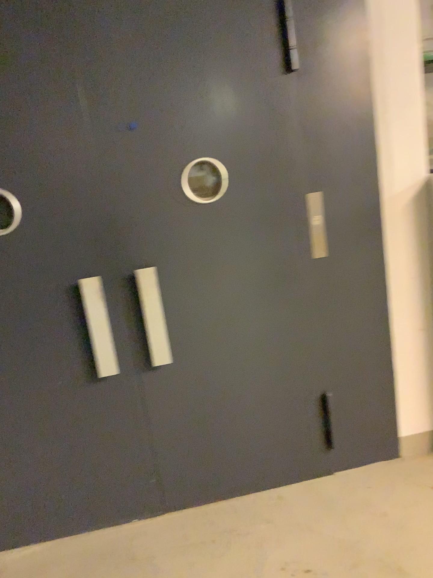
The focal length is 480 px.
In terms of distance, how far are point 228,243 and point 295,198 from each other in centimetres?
37

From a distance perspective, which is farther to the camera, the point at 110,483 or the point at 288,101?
the point at 110,483

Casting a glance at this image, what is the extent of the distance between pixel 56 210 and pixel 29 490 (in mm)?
1302

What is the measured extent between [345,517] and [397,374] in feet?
2.37

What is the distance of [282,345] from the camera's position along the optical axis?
2.28 metres

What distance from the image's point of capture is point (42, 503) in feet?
7.38

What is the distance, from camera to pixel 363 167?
218 centimetres

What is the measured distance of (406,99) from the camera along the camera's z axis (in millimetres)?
2141

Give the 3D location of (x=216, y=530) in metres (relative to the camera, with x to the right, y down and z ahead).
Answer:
(0.00, 1.12, 2.17)

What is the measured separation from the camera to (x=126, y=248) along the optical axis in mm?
2088

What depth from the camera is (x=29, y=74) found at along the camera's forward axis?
1.91 m

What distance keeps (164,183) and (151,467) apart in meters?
1.34

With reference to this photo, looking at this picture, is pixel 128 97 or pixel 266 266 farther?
pixel 266 266

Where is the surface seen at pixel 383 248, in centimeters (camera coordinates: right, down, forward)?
(79, -16, 226)

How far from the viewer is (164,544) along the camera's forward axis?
2129 mm

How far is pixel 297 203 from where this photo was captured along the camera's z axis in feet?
7.09

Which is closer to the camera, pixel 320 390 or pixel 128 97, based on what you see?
pixel 128 97

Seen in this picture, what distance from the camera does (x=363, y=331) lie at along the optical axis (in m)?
2.34

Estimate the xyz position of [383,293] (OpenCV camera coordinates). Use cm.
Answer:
(81, 5, 231)

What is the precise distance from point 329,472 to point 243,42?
2.06m

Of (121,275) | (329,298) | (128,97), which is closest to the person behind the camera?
(128,97)

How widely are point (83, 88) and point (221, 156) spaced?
622 millimetres

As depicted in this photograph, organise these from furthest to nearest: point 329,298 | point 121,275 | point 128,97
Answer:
point 329,298 → point 121,275 → point 128,97
